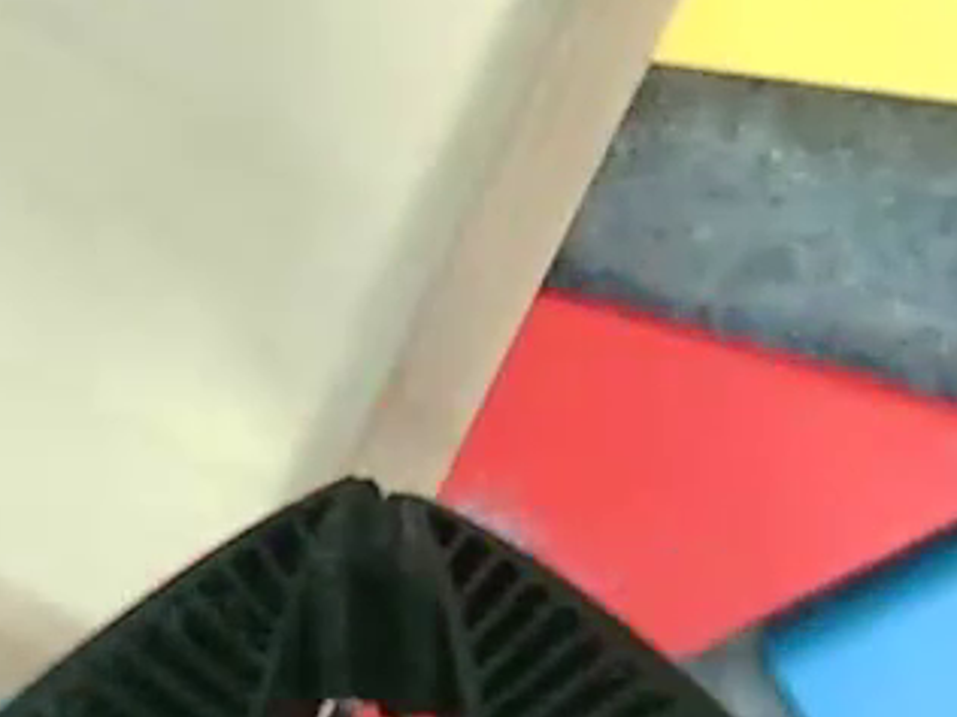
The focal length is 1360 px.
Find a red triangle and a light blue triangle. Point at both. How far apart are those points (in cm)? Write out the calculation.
Red triangle: pixel (701, 476), depth ≈ 14.8 cm
Light blue triangle: pixel (891, 664), depth ≈ 15.0 cm
Offset across the image ≈ 3.0 cm
Depth offset = 15.0 - 14.8 = 0.2 cm
Total distance = √(offset across the image² + depth offset²) = √(3.0² + 0.2²) = 3.0 cm
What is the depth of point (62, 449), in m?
0.159
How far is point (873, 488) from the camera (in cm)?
14.6
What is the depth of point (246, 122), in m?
0.150
